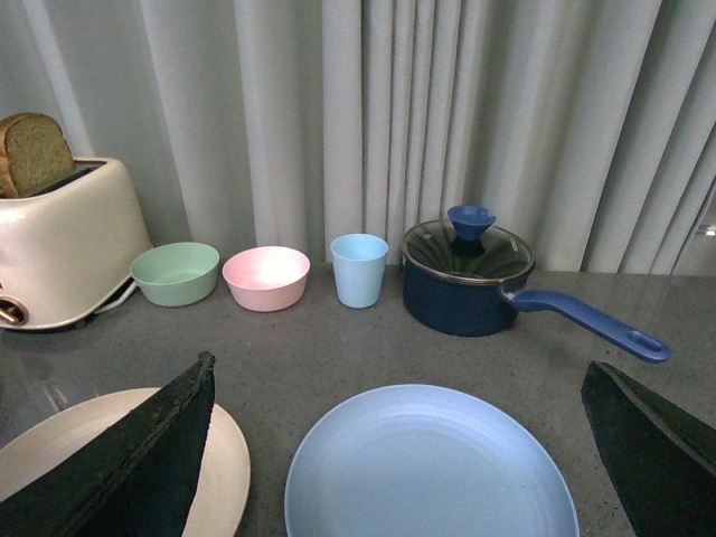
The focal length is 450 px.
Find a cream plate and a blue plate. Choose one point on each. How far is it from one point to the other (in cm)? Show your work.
Cream plate: pixel (225, 471), depth ≈ 35.9 cm
Blue plate: pixel (431, 471), depth ≈ 38.4 cm
Difference across the image ≈ 17.1 cm
Depth difference = 38.4 − 35.9 = 2.5 cm
Straight-line distance = √(difference across the image² + depth difference²) = √(17.1² + 2.5²) = 17.3 cm
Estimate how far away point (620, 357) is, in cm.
52.5
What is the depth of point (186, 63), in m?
0.568
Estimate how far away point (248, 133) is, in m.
0.604
